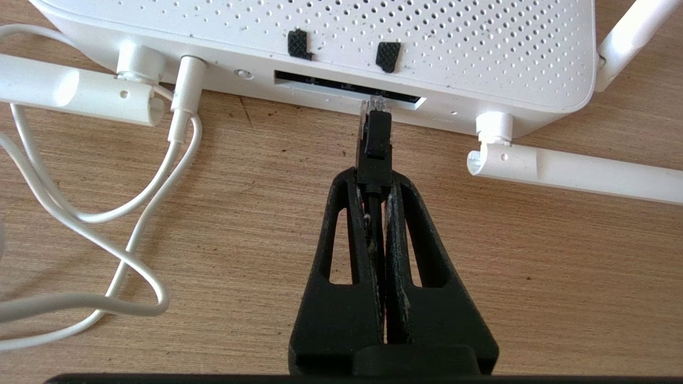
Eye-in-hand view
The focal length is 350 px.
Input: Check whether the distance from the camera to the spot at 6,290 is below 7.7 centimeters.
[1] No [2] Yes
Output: [1] No
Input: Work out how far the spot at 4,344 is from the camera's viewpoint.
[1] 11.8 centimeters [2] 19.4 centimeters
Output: [1] 11.8 centimeters
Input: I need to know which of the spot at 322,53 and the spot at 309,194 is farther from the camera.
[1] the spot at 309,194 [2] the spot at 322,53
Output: [1] the spot at 309,194
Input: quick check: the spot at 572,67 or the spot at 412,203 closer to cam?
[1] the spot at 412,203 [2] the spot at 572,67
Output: [1] the spot at 412,203
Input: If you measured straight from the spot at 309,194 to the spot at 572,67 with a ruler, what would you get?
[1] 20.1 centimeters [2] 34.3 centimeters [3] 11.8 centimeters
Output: [3] 11.8 centimeters
